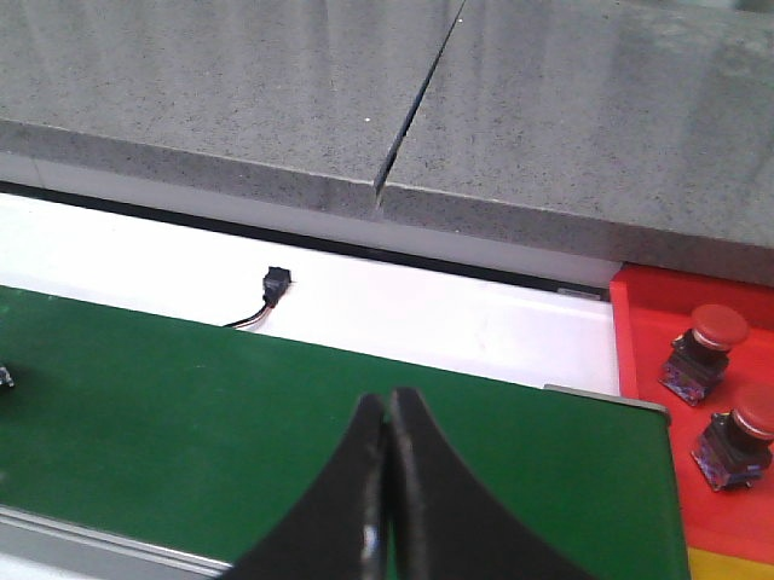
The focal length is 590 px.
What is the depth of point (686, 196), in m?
0.514
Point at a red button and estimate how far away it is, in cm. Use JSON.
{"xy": [721, 325], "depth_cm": 42.2}
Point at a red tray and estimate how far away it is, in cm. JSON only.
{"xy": [654, 301], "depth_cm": 53.1}
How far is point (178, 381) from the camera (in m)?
0.376
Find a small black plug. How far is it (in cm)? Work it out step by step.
Pixel: (278, 278)
Opposite edges: (265, 301), (283, 269)
Size in pixels = sqrt((283 - 265)^2 + (301 - 269)^2) = 37 px
Actual size ≈ 3.5 cm
Distance = focal length * actual size / size in pixels = 590 * 3.5 / 37 = 55.8 cm
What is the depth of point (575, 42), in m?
0.766
